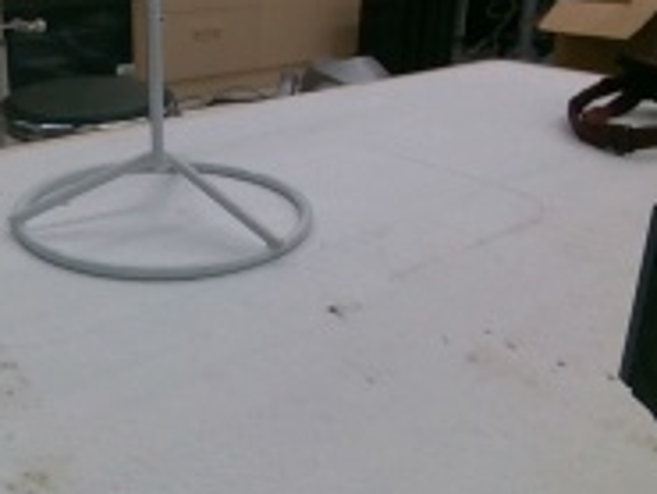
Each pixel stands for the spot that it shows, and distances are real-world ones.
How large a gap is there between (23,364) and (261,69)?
10.852ft

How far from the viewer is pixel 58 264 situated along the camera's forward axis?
0.30 meters

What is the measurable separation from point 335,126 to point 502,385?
11.53 inches

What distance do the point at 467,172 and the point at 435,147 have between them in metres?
0.04

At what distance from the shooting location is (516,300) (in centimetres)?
30.5

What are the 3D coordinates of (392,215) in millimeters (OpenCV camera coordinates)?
(28, -16, 376)

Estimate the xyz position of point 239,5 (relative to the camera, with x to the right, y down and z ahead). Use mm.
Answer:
(-378, -1026, 3210)

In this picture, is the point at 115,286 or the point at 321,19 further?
the point at 321,19

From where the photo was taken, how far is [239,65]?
3333 mm

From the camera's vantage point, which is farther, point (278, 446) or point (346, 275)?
point (346, 275)

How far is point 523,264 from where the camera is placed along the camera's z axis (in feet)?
1.10

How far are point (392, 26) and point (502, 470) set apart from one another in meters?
3.35

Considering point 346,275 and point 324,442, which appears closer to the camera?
point 324,442

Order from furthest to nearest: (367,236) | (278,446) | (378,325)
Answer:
(367,236)
(378,325)
(278,446)

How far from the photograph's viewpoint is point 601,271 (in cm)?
33.5

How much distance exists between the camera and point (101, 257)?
30.9 centimetres

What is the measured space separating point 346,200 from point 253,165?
0.223 ft

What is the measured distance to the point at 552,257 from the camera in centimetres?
34.4

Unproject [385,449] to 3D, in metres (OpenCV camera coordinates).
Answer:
(0.014, 0.054, 0.218)

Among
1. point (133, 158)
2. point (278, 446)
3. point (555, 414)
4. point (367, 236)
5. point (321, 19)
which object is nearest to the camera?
point (278, 446)

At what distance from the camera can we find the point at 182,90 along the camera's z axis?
315.6 centimetres

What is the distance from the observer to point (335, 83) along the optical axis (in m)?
2.57

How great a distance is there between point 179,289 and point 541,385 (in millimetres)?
128
